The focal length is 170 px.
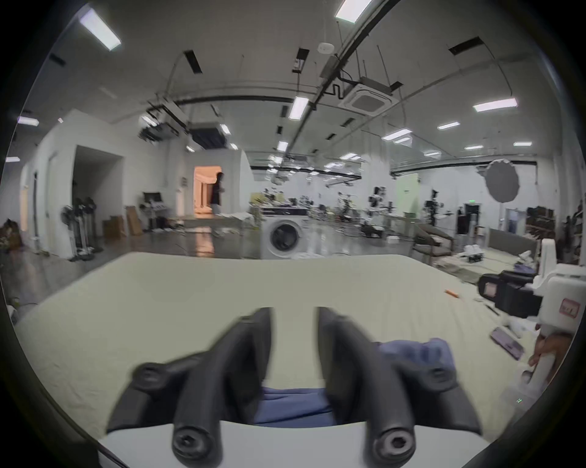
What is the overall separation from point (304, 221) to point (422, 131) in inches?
365.27

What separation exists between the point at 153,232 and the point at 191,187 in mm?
2579

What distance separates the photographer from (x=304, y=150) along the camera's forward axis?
8.550m

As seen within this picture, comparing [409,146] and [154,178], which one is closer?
[154,178]

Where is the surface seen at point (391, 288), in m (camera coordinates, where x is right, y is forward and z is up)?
(0.425, 0.654, -0.235)

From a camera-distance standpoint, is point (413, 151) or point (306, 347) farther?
point (413, 151)

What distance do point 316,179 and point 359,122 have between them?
370.4cm

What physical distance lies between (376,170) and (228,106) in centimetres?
712.2

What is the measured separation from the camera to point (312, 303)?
56.9cm

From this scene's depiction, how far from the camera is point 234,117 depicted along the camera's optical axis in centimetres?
686.7

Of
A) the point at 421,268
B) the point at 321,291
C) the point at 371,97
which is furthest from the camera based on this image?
the point at 371,97

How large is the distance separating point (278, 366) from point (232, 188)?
701.9 centimetres

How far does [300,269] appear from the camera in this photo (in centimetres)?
88.0

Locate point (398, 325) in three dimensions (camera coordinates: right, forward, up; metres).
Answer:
(0.317, 0.414, -0.276)

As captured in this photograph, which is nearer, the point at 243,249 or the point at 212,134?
the point at 243,249

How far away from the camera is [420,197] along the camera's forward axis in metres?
4.429

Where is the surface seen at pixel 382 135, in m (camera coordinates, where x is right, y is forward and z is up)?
(4.072, 6.427, 4.554)

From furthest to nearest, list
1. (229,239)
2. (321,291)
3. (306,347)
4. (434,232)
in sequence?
1. (229,239)
2. (434,232)
3. (321,291)
4. (306,347)

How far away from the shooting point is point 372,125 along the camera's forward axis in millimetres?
6307

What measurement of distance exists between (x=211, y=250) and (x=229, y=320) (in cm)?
301.8

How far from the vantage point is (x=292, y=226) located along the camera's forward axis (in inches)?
88.05

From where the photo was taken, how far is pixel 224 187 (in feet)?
21.162

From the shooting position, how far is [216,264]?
882 mm
